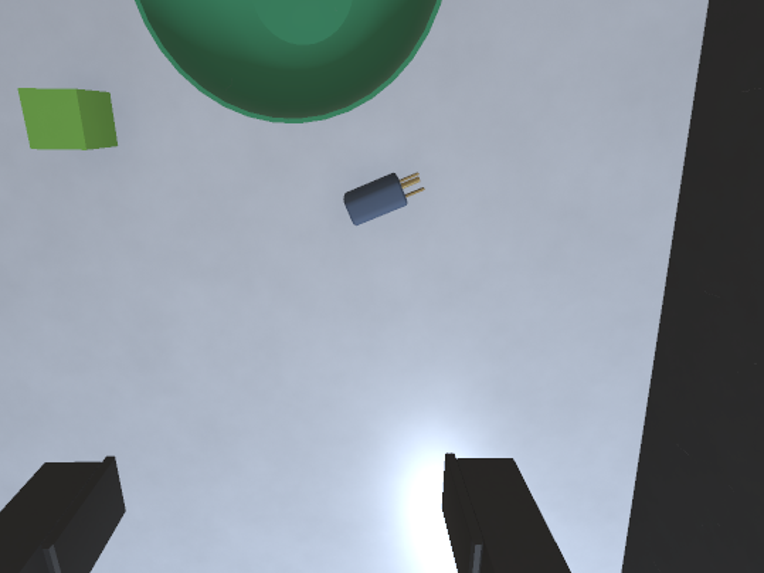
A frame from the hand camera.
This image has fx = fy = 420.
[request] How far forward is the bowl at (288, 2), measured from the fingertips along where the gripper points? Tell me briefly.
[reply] About 27.7 cm.
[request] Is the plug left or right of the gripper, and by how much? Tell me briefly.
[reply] Best guess: 3.8 cm to the right.
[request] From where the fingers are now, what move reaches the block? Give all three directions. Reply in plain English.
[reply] 18.7 cm to the left, 7.9 cm up and 24.7 cm forward in the gripper frame.
